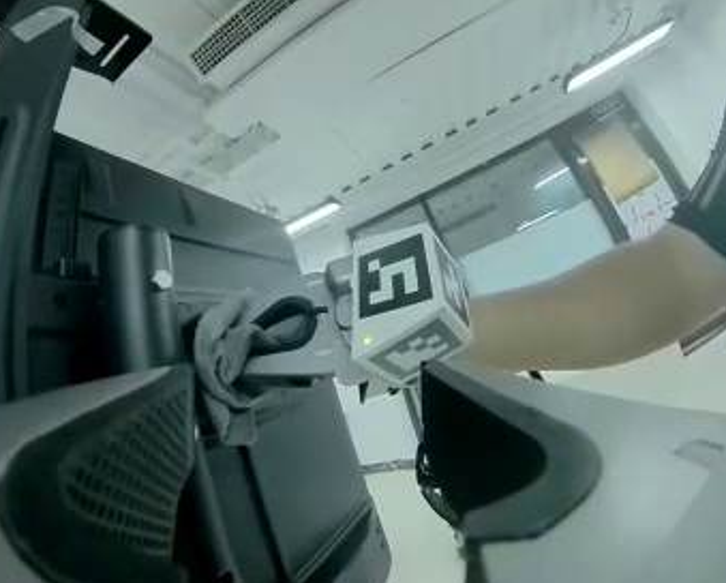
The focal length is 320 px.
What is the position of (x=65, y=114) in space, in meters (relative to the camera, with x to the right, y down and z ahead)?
(-1.637, -0.895, 1.145)

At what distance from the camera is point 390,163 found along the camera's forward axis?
331.1cm

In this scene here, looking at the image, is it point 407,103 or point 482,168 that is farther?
point 482,168

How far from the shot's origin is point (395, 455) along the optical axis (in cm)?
342.5

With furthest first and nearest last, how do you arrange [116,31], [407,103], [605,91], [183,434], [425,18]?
[605,91] > [407,103] > [425,18] > [116,31] > [183,434]

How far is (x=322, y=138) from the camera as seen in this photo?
2.42m

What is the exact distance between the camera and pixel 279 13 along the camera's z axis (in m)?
0.94

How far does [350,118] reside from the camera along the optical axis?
7.531 feet

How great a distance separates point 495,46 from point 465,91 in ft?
1.66

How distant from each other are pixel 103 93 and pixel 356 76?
4.580 feet

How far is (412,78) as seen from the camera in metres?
2.05

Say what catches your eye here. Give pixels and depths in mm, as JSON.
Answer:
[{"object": "cloth", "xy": [243, 352], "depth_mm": 246}, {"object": "round post", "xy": [131, 292], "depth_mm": 169}]

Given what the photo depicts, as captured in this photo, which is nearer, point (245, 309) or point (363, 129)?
point (245, 309)

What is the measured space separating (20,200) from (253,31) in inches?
51.70

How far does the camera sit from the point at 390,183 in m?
3.46

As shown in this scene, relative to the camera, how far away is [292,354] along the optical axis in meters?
0.25

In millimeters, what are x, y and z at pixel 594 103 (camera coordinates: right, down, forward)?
(2680, -1907, 2888)

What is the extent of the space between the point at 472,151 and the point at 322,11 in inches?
102.43
